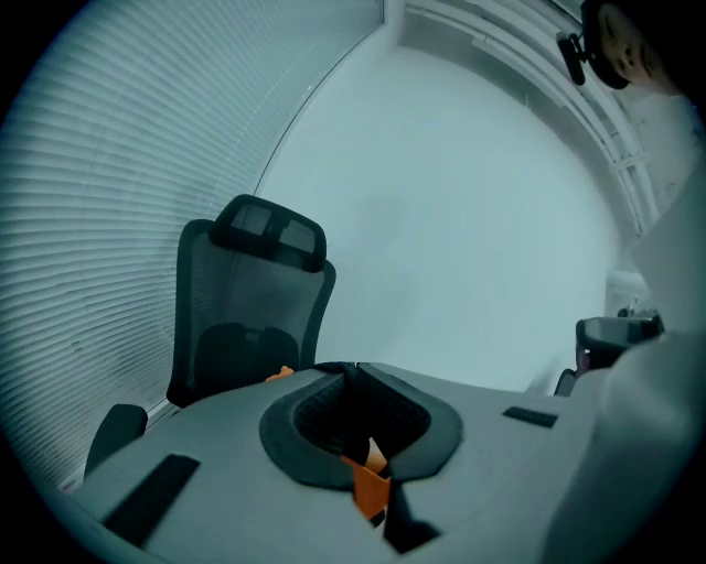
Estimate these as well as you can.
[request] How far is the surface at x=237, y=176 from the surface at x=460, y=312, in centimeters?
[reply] 114 cm
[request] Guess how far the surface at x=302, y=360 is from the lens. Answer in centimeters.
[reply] 54 cm
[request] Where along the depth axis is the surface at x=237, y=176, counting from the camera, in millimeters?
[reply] 455 mm
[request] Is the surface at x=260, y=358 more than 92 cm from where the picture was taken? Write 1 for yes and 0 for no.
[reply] 0
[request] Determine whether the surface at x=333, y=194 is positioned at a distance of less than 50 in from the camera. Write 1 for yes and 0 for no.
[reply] 1
